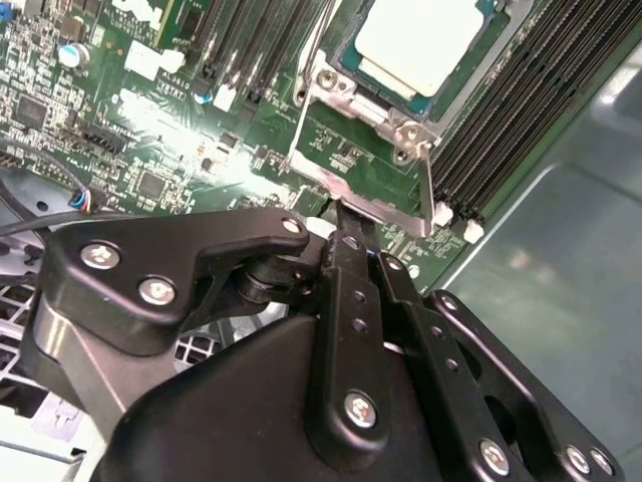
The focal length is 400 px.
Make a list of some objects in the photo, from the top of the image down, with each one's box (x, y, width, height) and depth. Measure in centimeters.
1. black memory slot: [249, 0, 67, 103]; 17.4 cm
2. black memory slot: [226, 0, 58, 87]; 16.8 cm
3. black memory slot: [433, 0, 149, 190]; 19.3 cm
4. black memory slot: [203, 0, 51, 78]; 16.5 cm
5. green motherboard: [0, 0, 559, 290]; 17.8 cm
6. black memory slot: [192, 0, 33, 52]; 16.1 cm
7. black memory slot: [472, 1, 170, 210]; 17.4 cm
8. black memory slot: [443, 3, 154, 197]; 19.0 cm
9. black memory slot: [456, 4, 168, 199]; 18.4 cm
10. silver cylindrical capacitor: [58, 43, 32, 25]; 15.9 cm

